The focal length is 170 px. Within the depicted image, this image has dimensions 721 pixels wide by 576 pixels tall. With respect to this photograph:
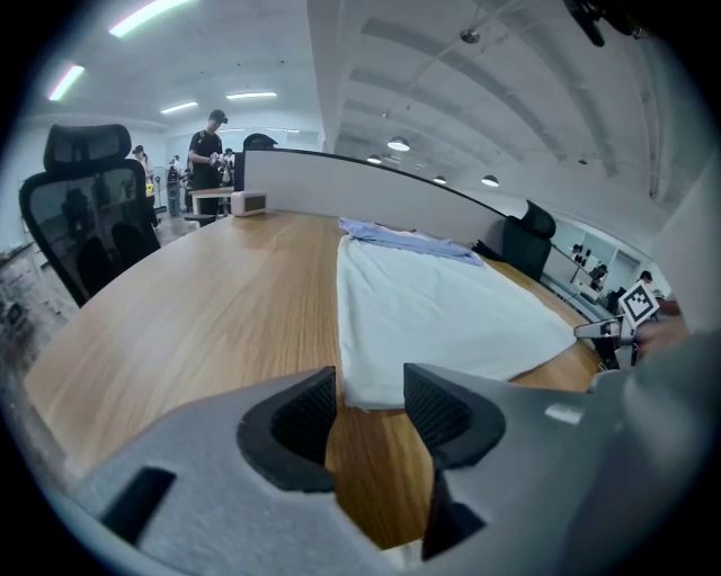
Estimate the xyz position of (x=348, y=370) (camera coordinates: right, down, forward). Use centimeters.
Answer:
(-1.3, 6.4, 11.7)

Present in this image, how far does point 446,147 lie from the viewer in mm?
4462

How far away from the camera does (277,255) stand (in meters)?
0.259

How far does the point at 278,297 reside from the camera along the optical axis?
0.172 m

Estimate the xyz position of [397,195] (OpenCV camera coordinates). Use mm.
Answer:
(135, -392, 691)

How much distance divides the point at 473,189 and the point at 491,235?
6468mm

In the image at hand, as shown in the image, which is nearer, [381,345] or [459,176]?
[381,345]

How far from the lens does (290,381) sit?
0.068m

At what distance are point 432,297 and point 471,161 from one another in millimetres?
7312

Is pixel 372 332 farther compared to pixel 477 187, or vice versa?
pixel 477 187

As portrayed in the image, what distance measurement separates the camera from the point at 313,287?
20.3cm

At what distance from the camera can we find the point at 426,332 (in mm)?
172

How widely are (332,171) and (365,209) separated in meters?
0.209

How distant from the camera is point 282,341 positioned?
126 mm

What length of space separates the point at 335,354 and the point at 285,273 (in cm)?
14.1

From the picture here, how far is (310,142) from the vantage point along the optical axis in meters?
3.873

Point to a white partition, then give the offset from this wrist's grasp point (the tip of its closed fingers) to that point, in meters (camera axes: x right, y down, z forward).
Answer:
(339, 186), offset (-0.116, -0.454, 0.522)

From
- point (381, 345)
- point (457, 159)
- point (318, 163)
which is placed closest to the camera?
point (381, 345)
